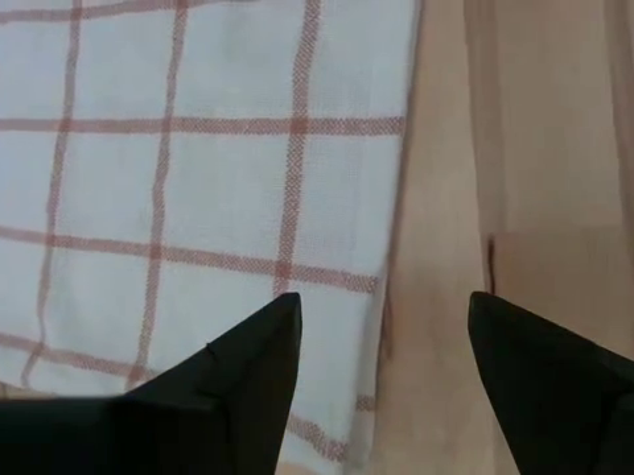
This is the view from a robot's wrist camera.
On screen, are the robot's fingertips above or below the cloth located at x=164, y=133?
In the 2D image, the robot's fingertips are below the cloth located at x=164, y=133.

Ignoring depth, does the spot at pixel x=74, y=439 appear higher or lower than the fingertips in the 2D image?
In the 2D image, the spot at pixel x=74, y=439 appears lower than the fingertips.

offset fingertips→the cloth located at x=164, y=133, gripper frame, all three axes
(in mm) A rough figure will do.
Move the gripper 101 mm to the left, 34 mm up and 116 mm forward.

